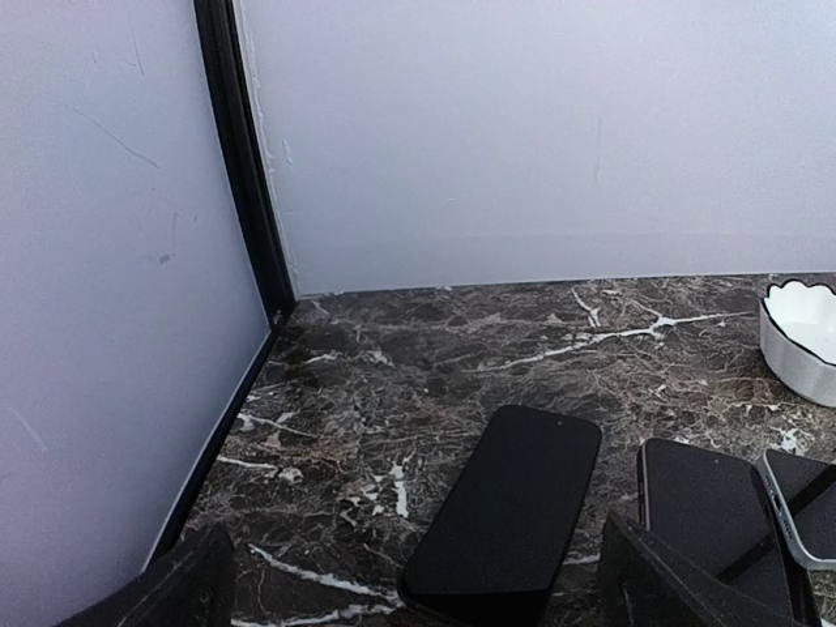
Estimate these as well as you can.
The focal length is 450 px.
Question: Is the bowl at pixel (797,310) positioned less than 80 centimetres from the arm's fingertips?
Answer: Yes

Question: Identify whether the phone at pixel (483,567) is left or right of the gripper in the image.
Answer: Right

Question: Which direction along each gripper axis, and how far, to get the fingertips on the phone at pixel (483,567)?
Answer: Right: 3.4 centimetres; down: 10.2 centimetres; forward: 6.3 centimetres

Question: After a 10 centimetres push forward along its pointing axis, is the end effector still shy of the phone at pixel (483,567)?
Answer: No

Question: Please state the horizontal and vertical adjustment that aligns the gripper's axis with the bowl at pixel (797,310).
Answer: Right: 34.6 centimetres; down: 2.9 centimetres

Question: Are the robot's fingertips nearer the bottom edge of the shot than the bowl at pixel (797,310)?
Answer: Yes

